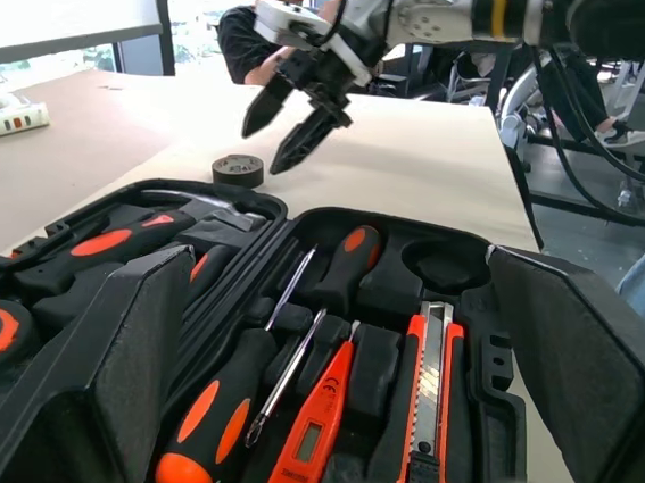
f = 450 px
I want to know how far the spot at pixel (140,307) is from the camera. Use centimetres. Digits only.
7.2

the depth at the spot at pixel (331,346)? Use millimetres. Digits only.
222

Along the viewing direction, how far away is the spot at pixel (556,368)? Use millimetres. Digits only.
77

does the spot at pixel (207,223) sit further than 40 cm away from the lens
nope

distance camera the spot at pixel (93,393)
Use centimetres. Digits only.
5.8

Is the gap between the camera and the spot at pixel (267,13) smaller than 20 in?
yep

